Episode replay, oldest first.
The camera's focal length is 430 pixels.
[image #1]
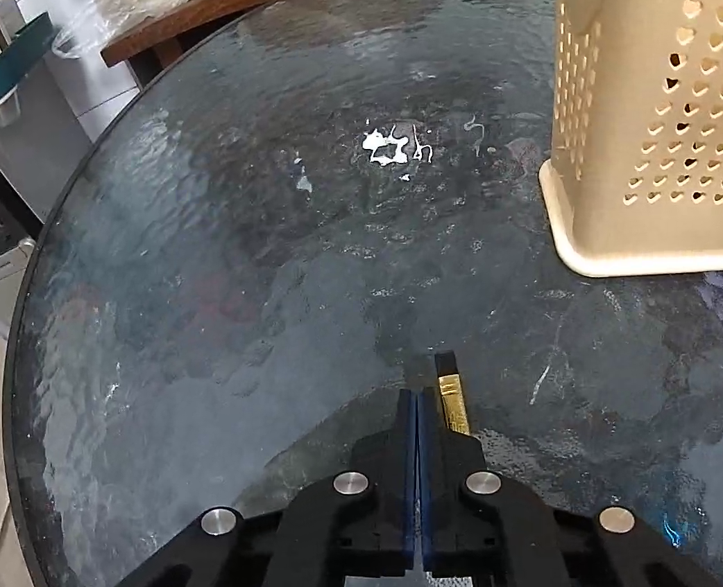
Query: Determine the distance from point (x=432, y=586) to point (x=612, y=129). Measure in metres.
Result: 0.136
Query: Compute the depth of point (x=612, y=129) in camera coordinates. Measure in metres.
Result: 0.088
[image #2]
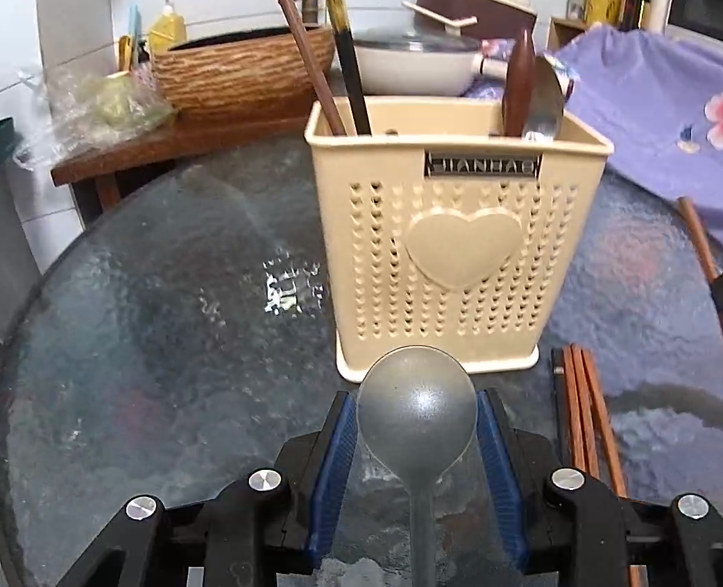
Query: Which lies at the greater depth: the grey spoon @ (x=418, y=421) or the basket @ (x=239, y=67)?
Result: basket
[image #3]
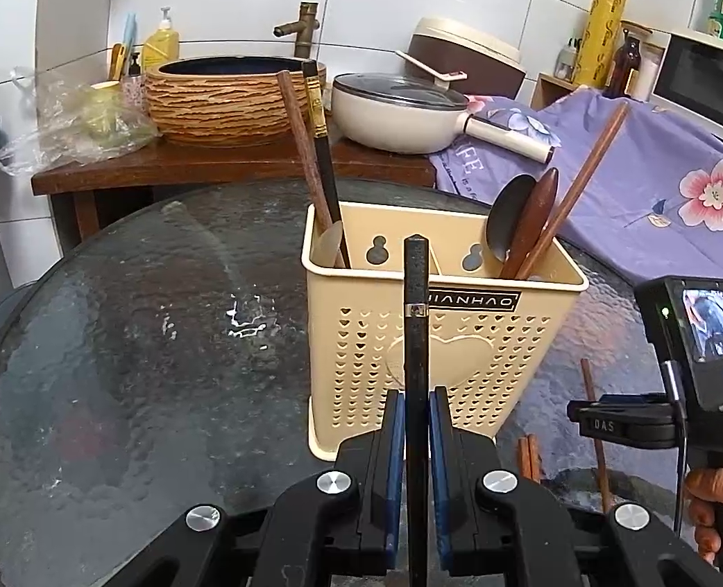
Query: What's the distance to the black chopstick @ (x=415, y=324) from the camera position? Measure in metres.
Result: 0.102
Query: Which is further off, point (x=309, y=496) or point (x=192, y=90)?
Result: point (x=192, y=90)
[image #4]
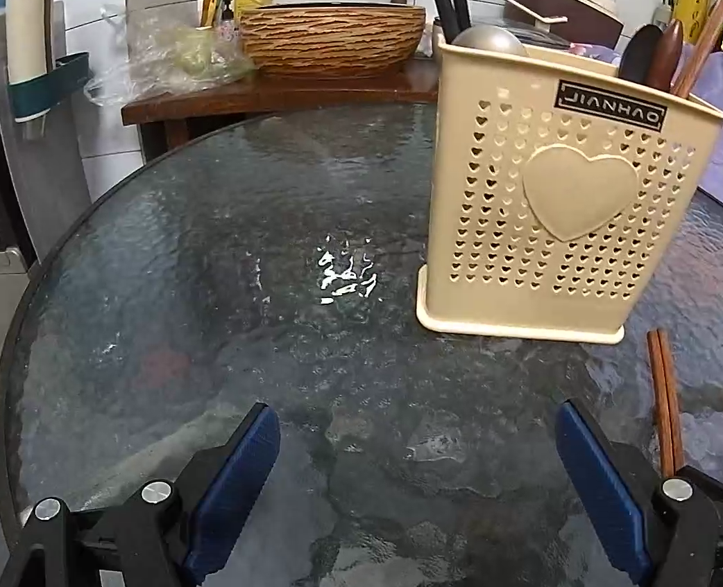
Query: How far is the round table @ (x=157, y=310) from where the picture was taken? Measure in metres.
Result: 0.259
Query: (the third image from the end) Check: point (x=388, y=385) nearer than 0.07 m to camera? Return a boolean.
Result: False
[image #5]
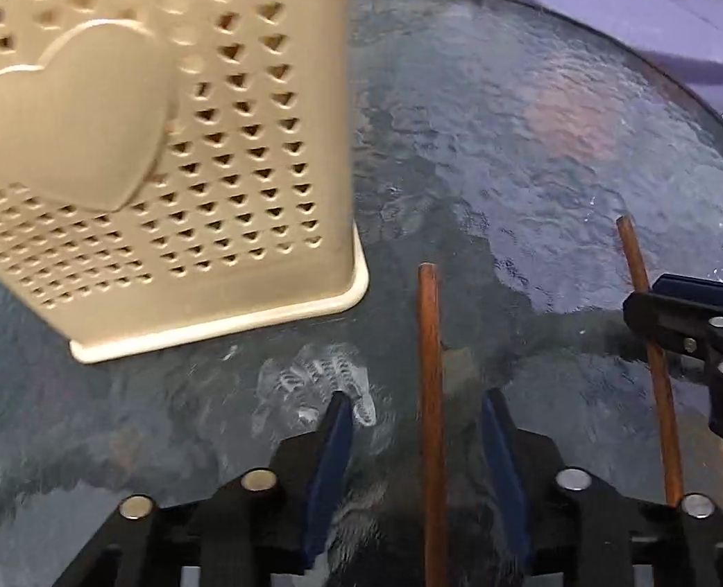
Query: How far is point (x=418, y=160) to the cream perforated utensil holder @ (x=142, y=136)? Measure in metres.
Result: 0.150
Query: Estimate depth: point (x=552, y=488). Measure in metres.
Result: 0.071
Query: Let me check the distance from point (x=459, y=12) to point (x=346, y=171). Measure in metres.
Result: 0.351
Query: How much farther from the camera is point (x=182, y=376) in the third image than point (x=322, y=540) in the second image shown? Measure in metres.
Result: 0.246
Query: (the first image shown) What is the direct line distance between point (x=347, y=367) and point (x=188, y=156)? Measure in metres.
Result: 0.181
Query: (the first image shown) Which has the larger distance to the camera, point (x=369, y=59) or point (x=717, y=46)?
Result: point (x=369, y=59)
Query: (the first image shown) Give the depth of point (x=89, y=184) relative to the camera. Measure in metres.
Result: 0.266
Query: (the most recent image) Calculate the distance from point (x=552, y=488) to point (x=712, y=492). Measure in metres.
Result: 0.102
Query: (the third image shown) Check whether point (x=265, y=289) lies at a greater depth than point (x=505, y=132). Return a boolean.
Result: False
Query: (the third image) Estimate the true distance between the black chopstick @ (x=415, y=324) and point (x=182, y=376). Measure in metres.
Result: 0.277
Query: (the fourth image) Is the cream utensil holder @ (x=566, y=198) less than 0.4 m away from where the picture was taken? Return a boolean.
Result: True
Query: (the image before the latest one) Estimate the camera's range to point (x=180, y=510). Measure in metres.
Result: 0.073
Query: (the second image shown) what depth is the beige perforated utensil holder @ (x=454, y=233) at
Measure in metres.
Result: 0.194
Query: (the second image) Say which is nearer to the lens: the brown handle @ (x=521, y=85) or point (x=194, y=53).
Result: brown handle @ (x=521, y=85)
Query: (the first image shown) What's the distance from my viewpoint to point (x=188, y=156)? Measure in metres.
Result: 0.243
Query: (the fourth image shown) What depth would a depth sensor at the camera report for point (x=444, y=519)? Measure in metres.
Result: 0.159
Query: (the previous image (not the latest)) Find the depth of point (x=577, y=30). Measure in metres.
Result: 0.757
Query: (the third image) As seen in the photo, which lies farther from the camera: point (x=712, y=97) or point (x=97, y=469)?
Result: point (x=712, y=97)
